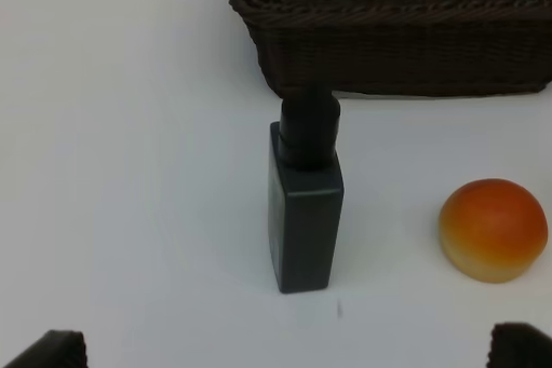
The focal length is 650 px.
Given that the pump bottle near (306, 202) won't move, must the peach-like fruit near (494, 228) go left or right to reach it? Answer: left
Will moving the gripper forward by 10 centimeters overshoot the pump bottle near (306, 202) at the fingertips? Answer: nope
